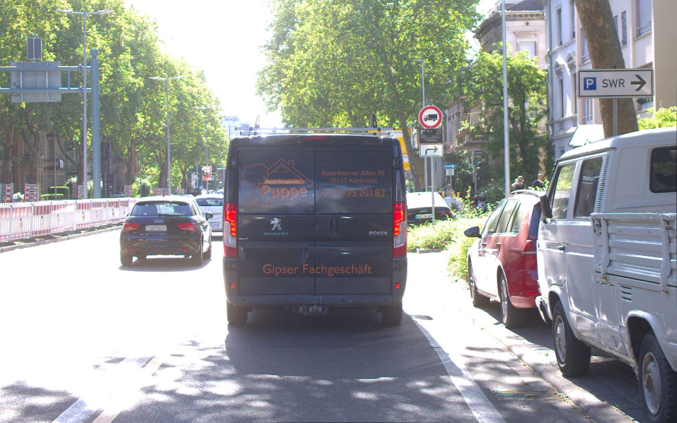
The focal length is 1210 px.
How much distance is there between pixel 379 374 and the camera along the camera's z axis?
1021 centimetres

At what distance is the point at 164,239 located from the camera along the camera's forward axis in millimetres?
24111

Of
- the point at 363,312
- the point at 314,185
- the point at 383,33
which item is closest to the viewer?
the point at 314,185

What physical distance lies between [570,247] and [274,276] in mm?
4080

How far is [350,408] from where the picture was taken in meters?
8.51

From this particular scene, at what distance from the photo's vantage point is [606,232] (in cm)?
824

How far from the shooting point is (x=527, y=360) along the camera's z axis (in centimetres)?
1108

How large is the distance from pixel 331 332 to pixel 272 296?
0.84 metres

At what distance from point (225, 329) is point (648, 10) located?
121 ft

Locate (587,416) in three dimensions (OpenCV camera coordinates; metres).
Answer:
(1.73, 1.44, 8.33)

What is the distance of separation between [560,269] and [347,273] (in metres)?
3.33

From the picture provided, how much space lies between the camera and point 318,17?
71273 millimetres

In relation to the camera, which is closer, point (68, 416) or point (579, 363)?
point (68, 416)

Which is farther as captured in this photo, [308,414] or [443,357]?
[443,357]

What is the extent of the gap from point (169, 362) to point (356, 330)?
10.1 ft

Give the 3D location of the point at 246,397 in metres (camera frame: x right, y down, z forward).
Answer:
(-0.67, 1.41, 8.98)

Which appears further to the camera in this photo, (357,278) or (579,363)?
(357,278)

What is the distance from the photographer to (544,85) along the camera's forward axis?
67.3m

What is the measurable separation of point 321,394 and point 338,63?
58.5m

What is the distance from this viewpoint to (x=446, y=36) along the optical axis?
6521cm

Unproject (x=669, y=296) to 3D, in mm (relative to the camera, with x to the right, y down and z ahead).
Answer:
(1868, 497, 6779)

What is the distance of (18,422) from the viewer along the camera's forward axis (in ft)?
26.0

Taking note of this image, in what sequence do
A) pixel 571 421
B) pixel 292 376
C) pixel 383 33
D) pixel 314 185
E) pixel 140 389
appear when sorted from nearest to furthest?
pixel 571 421 < pixel 140 389 < pixel 292 376 < pixel 314 185 < pixel 383 33
